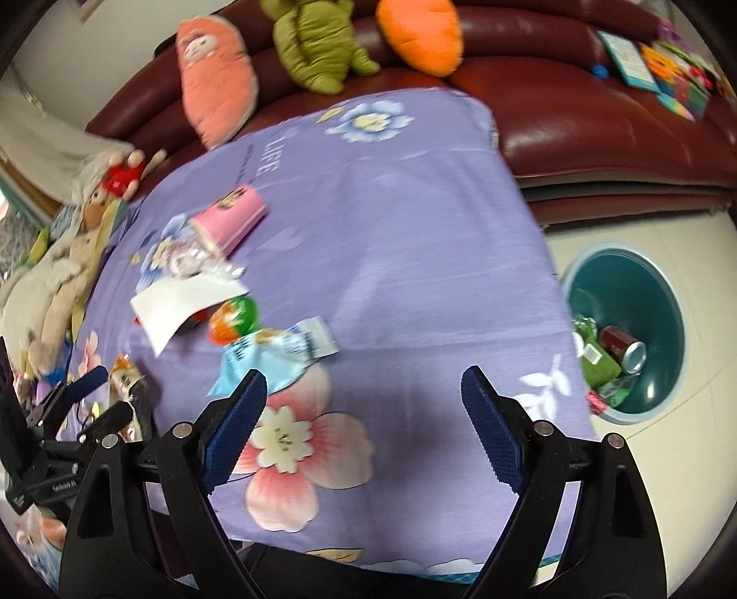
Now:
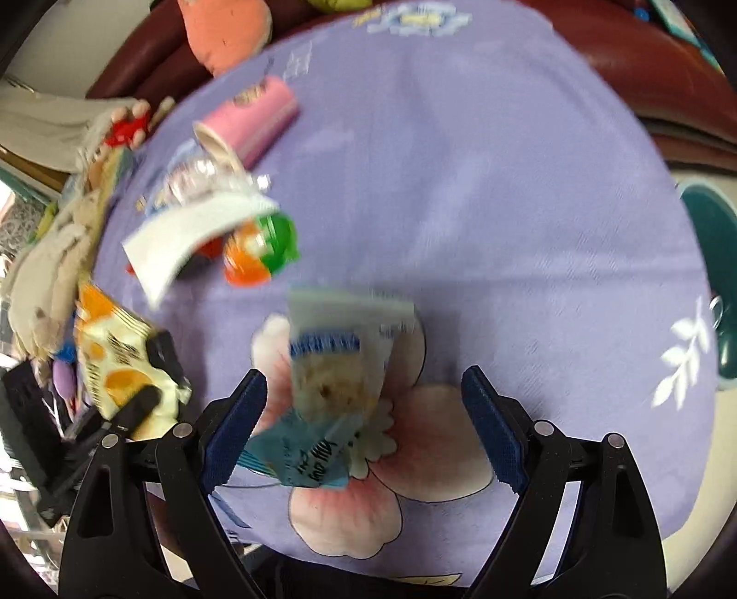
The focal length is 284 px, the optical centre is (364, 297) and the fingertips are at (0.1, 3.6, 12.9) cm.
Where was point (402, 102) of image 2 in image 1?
[338, 212]
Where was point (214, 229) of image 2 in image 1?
[203, 304]
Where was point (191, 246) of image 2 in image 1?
[186, 314]
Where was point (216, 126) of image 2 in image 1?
[205, 224]
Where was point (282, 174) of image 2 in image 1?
[251, 264]
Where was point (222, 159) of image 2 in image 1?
[209, 250]
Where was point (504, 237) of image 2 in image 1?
[391, 319]
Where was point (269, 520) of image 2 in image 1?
[230, 505]
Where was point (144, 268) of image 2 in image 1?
[150, 322]
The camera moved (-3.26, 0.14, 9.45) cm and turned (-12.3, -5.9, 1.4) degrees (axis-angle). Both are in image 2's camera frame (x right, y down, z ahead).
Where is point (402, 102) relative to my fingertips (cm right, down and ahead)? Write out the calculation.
Same point in image 1: (338, 212)
Lens distortion: too large to triangulate
Estimated depth: about 19.2 cm
Right of the camera: about 3.2 cm
Down from the camera: about -16.1 cm
From the fingertips = (right, down, depth) - fingertips = (3.2, -16.1, 19.2) - (0.1, 3.6, 12.9) = (3.1, -19.7, 6.3) cm
Between the fingers? no
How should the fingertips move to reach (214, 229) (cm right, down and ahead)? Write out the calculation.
Same point in image 1: (203, 304)
Lens distortion: too large to triangulate
Estimated depth: about 17.7 cm
Right of the camera: about -10.6 cm
Down from the camera: about -4.8 cm
From the fingertips = (right, down, depth) - fingertips = (-10.6, -4.8, 17.7) - (0.1, 3.6, 12.9) = (-10.7, -8.4, 4.8) cm
Between the fingers? no
